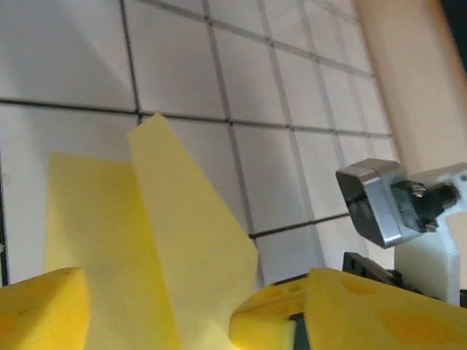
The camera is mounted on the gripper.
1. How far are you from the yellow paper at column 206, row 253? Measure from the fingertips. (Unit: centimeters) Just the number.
13.1
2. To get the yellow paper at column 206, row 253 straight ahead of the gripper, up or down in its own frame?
down
